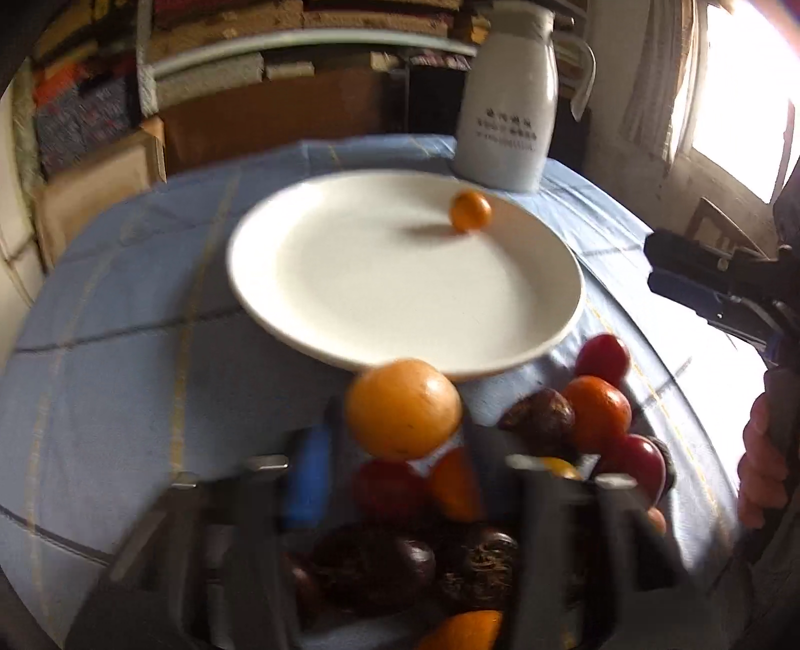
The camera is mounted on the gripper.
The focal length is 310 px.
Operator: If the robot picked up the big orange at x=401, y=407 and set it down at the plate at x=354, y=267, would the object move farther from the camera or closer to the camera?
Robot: Farther.
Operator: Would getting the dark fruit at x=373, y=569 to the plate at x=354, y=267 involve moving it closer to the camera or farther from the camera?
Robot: Farther.
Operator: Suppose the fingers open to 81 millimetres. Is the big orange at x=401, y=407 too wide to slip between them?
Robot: No.
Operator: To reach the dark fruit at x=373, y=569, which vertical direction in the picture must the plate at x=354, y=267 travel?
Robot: Down.
